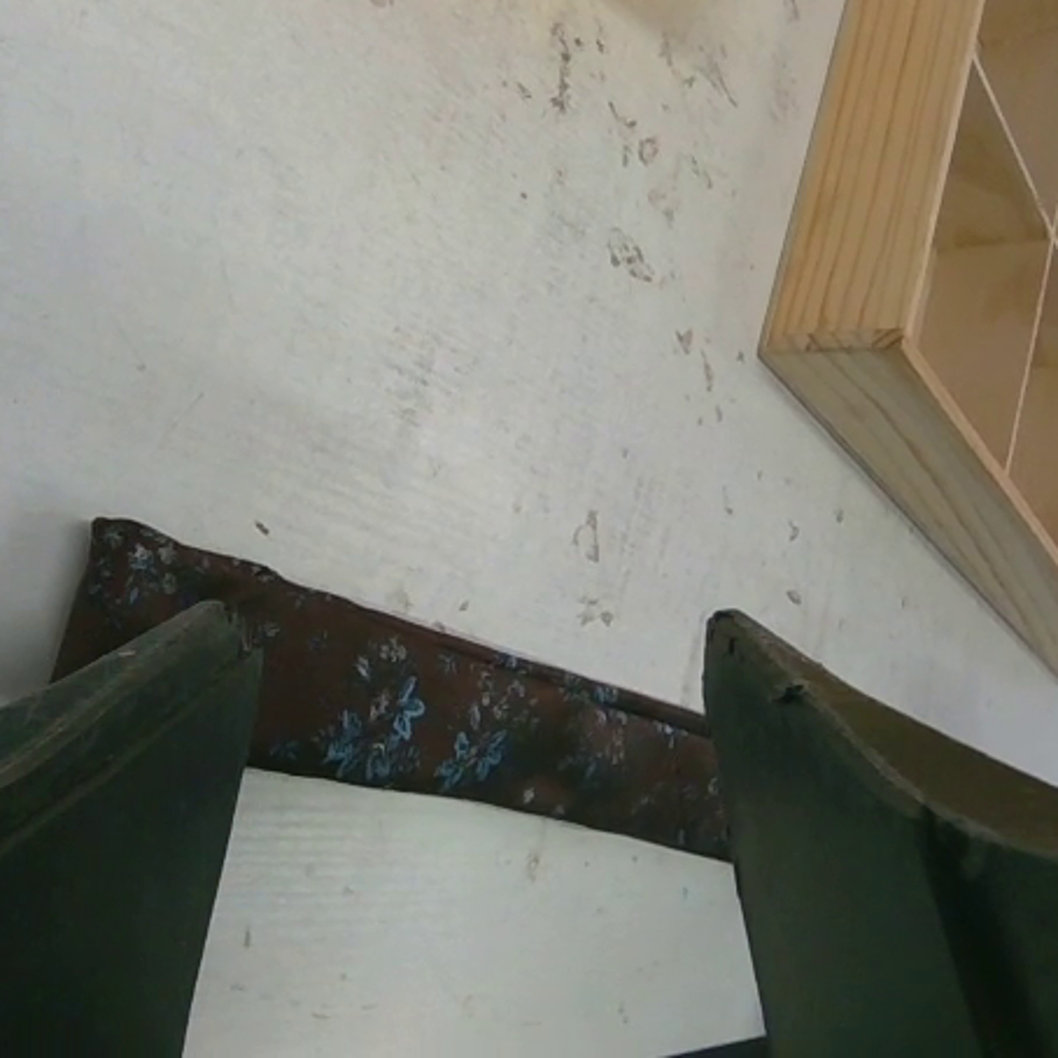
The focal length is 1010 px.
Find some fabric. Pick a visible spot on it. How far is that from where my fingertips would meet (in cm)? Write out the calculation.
Where the fingertips would meet: at (472, 626), depth ≈ 14.9 cm
Fabric: at (399, 709), depth ≈ 21.9 cm
Forward = object depth - fingertip depth = 21.9 - 14.9 = 7.0 cm
Right of the fingertips ≈ -1.8 cm
Down from the fingertips ≈ 2.6 cm
Distance = √(forward² + right² + down²) = √(7.0² + (-1.8)² + 2.6²) = 7.7 cm
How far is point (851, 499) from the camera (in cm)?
39.6
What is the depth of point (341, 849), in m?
0.220
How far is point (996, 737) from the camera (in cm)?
54.4
